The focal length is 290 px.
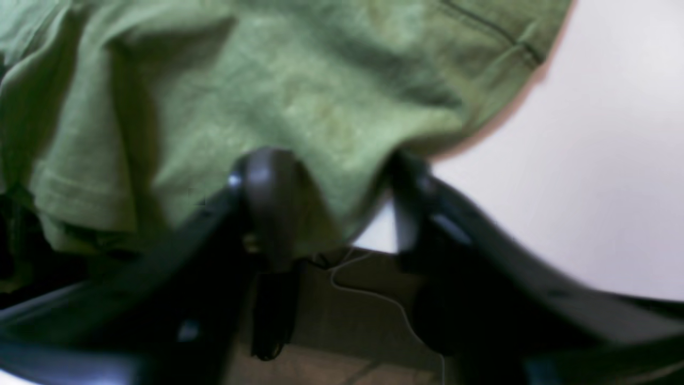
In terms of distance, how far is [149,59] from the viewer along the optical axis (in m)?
0.113

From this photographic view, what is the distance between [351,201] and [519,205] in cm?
6.7

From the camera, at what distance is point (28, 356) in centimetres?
3.9

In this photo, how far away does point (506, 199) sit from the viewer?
11.7 centimetres

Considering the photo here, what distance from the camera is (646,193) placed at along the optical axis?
11.1 cm

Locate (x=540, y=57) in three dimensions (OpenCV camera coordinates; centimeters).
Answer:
(7.8, -5.3, 11.4)

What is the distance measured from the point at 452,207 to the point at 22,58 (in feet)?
0.545

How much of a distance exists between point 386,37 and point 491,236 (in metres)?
0.087

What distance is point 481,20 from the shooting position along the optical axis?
0.370 ft

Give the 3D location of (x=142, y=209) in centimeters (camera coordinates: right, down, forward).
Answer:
(-8.4, 0.7, 12.3)

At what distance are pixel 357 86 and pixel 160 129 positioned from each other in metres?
0.084

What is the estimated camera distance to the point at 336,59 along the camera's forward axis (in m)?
0.124

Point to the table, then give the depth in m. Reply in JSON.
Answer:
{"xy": [614, 161], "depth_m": 0.112}

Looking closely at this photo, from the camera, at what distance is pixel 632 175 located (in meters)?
0.111

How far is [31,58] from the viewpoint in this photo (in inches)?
4.27

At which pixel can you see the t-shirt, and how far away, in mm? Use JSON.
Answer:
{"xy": [266, 81], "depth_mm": 124}
